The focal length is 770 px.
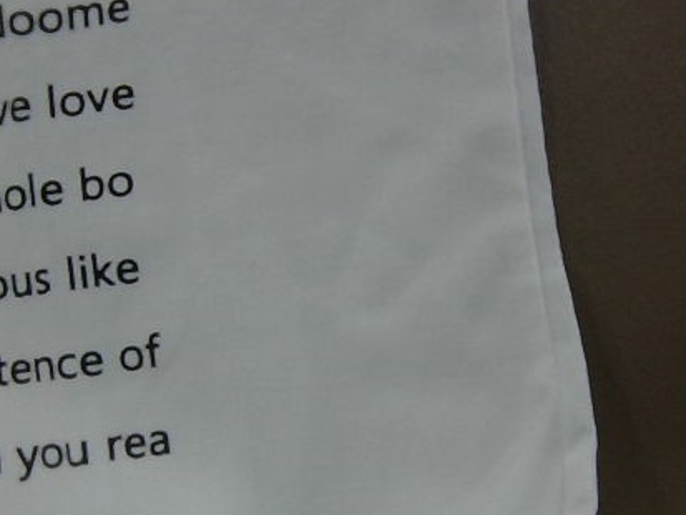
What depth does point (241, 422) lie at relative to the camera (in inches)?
7.74

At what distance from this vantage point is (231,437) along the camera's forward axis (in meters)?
0.20

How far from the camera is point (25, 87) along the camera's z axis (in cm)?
20.8

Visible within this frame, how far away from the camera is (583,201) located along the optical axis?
19.3 centimetres

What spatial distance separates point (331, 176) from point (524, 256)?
0.05 m

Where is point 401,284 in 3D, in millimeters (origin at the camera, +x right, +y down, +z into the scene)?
(15, 7, 195)

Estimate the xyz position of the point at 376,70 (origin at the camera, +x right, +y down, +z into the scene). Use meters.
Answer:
(0.009, -0.048, 0.200)

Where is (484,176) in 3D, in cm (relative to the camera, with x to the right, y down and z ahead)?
(3.6, -2.0, 19.5)

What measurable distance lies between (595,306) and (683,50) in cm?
6.9

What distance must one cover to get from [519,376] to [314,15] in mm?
106

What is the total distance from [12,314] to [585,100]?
0.16 meters

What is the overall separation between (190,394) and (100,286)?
0.04 meters

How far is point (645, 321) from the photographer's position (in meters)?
0.19

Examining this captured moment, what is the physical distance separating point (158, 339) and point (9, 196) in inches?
2.15

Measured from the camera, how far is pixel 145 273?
7.94 inches

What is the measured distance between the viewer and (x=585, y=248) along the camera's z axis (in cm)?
19.2

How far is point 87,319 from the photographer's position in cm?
20.2

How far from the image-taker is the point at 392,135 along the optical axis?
0.649 ft
